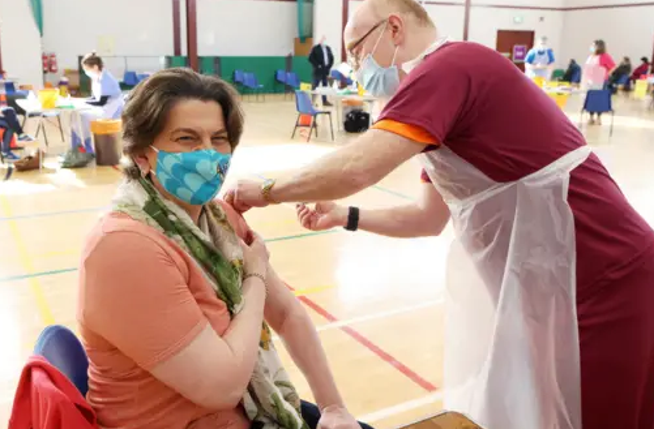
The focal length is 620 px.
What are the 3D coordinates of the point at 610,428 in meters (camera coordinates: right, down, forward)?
(0.75, 0.57, 1.69)

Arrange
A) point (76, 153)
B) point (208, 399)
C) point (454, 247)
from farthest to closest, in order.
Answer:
point (76, 153), point (454, 247), point (208, 399)

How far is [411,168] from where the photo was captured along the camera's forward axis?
8188 mm

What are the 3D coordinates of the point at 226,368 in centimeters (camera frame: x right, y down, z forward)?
(-20, 30, 120)

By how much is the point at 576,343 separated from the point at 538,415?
22 cm

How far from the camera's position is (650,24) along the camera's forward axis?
65.0 ft

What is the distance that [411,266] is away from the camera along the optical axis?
14.9 feet

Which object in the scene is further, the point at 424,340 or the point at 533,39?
the point at 533,39

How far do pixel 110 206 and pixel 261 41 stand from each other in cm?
1746

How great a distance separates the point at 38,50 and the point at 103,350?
15.8 m

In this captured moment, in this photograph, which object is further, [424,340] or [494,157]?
[424,340]

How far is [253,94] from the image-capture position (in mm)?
17640

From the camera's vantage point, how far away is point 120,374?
1.23 m

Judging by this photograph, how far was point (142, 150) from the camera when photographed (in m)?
1.39

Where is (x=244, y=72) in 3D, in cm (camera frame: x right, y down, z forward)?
(-228, -394, 1689)

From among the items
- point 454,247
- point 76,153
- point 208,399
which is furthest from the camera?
point 76,153

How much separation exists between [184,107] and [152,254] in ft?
1.26

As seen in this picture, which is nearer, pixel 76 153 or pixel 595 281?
pixel 595 281

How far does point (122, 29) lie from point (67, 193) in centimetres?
1107

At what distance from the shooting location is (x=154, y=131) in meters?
1.37

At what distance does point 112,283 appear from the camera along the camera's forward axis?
1122mm

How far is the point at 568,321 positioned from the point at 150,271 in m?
1.08

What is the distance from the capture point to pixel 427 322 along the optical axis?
142 inches
